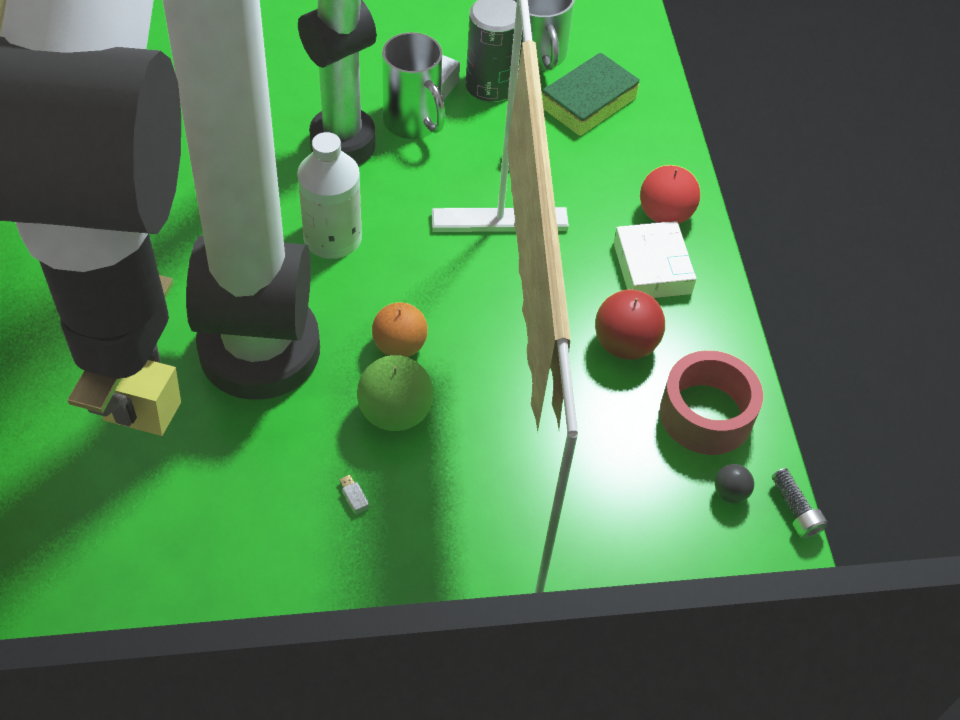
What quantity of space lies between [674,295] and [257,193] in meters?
0.530

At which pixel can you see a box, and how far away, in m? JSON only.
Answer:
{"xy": [654, 259], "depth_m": 1.436}

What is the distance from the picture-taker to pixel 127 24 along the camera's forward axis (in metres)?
0.678

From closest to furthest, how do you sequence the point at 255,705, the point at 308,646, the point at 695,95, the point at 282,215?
the point at 308,646 < the point at 255,705 < the point at 282,215 < the point at 695,95

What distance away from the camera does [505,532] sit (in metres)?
1.257

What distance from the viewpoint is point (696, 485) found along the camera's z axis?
1.300 metres

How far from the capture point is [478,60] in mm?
1558

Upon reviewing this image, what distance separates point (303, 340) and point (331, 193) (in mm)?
164

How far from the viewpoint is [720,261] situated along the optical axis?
4.845ft

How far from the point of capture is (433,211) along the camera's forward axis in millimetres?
1483

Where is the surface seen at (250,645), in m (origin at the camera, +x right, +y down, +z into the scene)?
(-0.143, 0.178, 0.786)

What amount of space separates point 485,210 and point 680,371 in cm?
32.3

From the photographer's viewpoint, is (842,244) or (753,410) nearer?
(753,410)

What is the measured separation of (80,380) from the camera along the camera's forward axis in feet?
2.664

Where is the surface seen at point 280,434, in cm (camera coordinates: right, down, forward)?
(-20.7, 7.7, 130.9)

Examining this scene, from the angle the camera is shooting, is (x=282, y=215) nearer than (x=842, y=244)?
Yes

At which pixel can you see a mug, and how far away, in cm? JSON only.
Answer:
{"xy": [412, 90], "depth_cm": 150.1}

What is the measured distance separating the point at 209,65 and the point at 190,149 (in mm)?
113

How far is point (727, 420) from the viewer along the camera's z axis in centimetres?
129.0
